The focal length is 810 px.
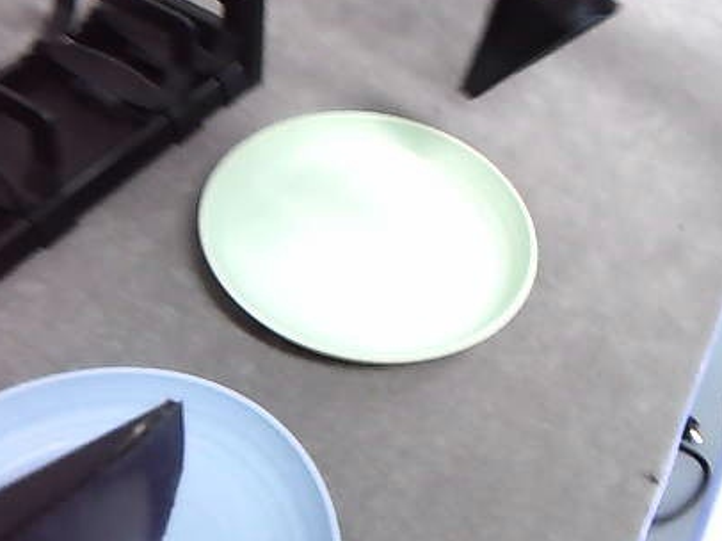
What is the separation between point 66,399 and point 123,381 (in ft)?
0.083

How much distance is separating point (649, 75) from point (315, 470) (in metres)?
0.468

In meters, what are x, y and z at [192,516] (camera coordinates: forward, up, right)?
(0.385, -0.113, -0.076)

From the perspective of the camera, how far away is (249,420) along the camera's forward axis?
39.6 cm

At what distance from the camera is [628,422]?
0.444 metres

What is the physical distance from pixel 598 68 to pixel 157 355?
43.3 centimetres

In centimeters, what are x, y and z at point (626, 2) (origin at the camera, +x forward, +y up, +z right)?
(73.5, 25.2, 24.9)

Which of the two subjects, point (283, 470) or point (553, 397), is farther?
point (553, 397)

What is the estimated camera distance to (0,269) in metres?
0.454

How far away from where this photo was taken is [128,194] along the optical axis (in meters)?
0.508

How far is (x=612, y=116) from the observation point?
2.034ft

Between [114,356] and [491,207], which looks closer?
[114,356]

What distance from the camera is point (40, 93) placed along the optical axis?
1.782 feet

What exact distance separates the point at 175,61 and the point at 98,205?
10.5 centimetres

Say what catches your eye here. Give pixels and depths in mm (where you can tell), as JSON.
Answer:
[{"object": "green plate", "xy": [365, 234], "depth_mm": 510}, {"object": "rack", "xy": [38, 100]}]

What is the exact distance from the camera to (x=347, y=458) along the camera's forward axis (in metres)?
0.413

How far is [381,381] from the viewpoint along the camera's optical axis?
1.455 ft

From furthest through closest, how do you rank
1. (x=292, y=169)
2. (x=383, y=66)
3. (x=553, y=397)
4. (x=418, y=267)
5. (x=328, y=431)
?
(x=383, y=66) > (x=292, y=169) > (x=418, y=267) > (x=553, y=397) > (x=328, y=431)
